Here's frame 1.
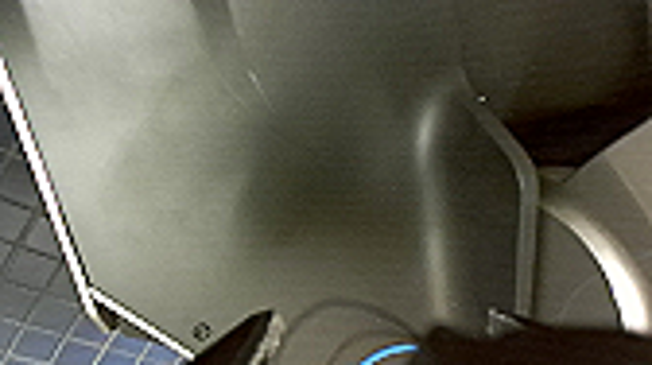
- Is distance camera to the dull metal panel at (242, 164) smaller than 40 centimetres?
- yes
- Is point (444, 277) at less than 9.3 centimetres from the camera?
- no
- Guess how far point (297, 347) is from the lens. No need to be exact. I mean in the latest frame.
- 21 centimetres.
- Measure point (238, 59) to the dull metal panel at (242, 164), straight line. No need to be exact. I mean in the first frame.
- About 5 centimetres apart.
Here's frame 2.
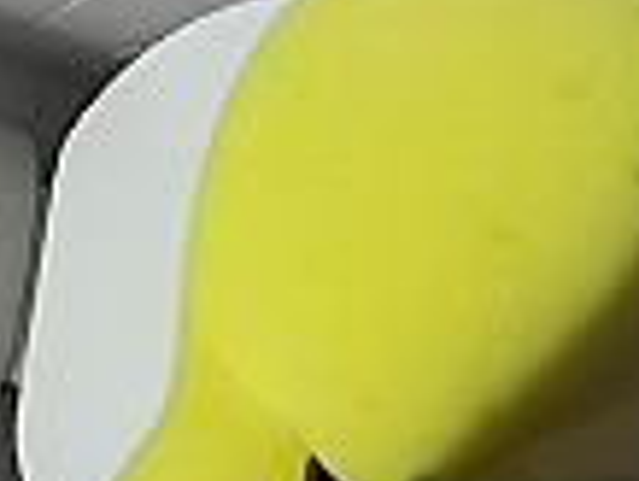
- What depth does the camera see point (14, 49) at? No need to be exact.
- Close to 57 centimetres.
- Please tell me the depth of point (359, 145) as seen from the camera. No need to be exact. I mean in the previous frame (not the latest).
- The depth is 19 centimetres.
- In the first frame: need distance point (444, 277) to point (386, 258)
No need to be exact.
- Roughly 4 centimetres.
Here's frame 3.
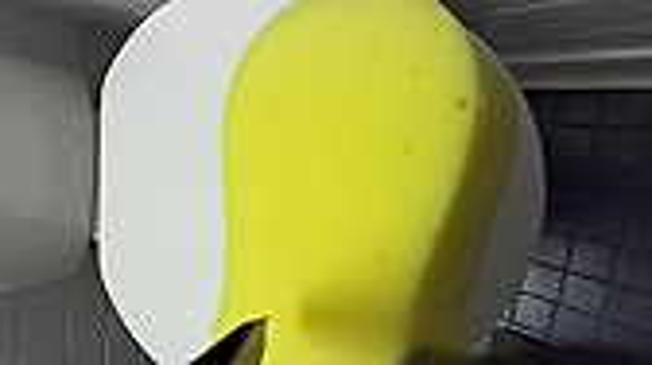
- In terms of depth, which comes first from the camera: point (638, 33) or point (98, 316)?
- The nearer one is point (638, 33).
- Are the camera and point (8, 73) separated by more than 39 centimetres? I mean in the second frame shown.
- yes
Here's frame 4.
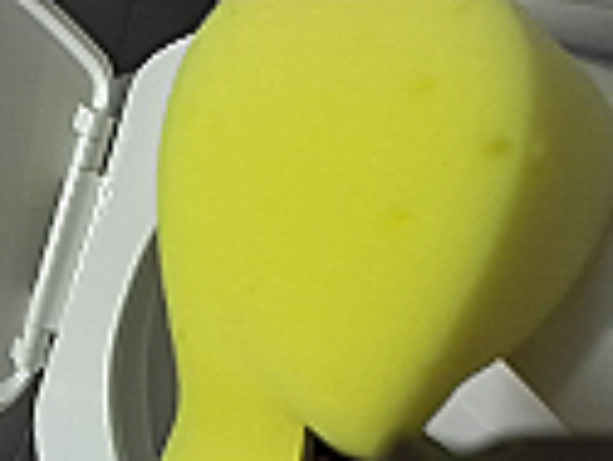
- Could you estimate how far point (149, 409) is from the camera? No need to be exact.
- Its depth is about 31 centimetres.
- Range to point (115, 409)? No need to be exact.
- Estimated at 28 centimetres.
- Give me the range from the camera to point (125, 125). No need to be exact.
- Roughly 29 centimetres.
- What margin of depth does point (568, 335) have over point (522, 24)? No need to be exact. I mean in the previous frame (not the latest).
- About 13 centimetres.
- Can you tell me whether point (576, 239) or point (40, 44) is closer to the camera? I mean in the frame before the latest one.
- Point (576, 239) is closer.
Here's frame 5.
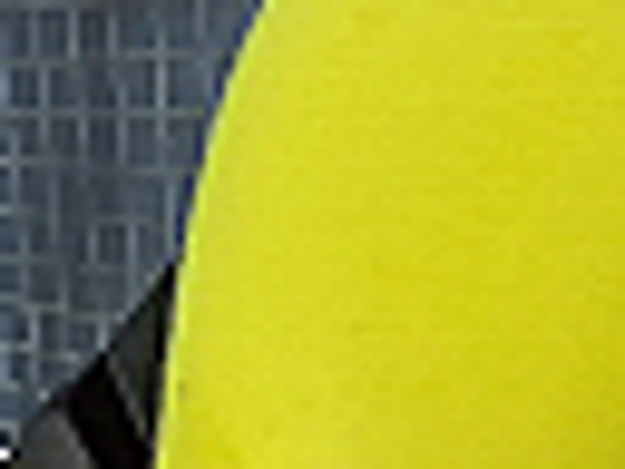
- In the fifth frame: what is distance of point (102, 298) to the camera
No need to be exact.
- 90 centimetres from the camera.
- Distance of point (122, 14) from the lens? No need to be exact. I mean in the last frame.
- Its depth is about 81 centimetres.
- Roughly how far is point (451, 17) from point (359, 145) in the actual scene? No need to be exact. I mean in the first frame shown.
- Around 9 centimetres.
